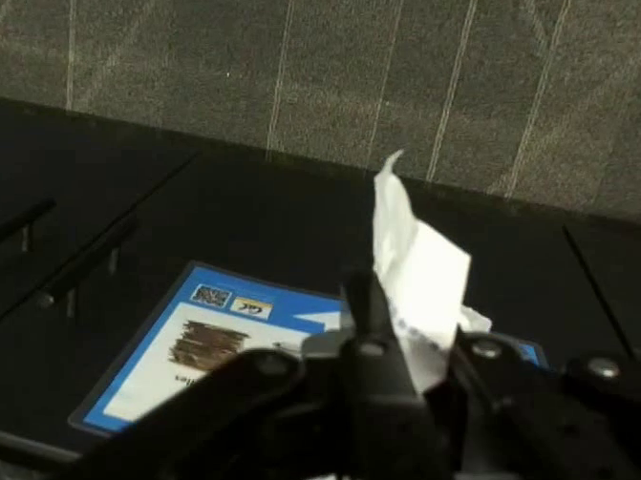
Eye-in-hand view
* **nearer to lens (the spot at pixel (66, 139) / the spot at pixel (4, 321)):** The spot at pixel (4, 321)
* **camera-to-spot at pixel (442, 102) distance:** 94.4 cm
* **real distance the spot at pixel (234, 34) to the spot at pixel (4, 321):** 59.5 cm
* **less depth (the spot at pixel (242, 233) vs the spot at pixel (556, 43)):** The spot at pixel (242, 233)
